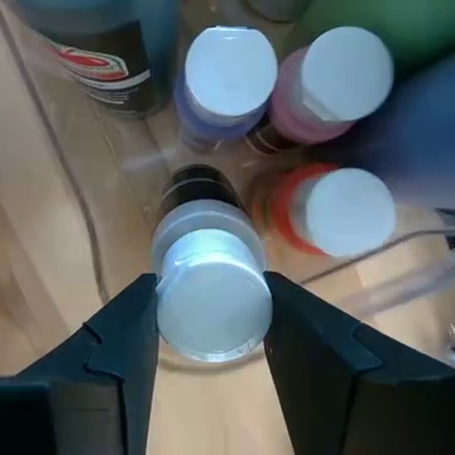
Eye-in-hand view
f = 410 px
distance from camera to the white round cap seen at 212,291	3.6 inches.
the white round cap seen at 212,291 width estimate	1.0 inches.
